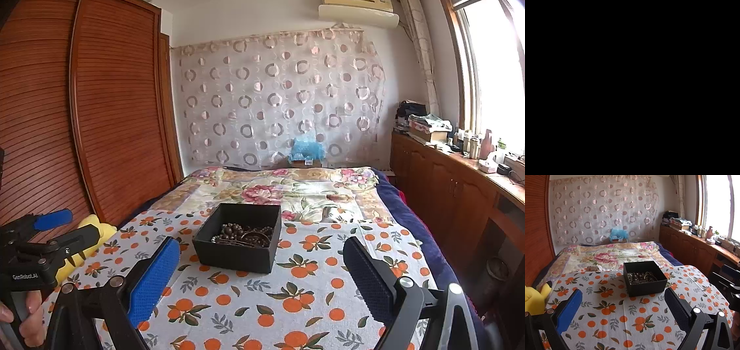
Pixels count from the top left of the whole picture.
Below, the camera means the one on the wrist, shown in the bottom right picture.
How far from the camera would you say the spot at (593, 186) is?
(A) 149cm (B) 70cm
A
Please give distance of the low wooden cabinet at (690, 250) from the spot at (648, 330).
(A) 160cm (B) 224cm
A
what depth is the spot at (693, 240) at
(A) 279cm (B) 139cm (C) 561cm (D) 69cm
B
